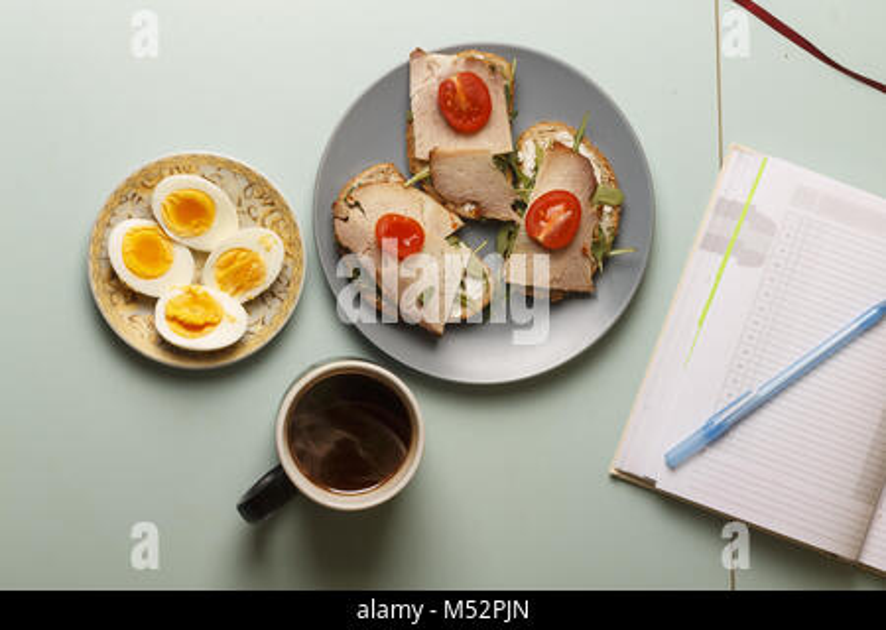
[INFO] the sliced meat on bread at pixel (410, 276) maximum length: 4.3 inches
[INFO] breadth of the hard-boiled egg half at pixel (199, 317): 1.5 inches
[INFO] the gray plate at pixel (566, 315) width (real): 8.4 inches
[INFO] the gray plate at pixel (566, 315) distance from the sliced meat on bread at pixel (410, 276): 4.0 inches
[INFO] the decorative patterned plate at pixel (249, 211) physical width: 5.2 inches
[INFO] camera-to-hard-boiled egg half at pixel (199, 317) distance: 29.2 inches
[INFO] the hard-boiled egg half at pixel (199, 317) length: 2.2 inches
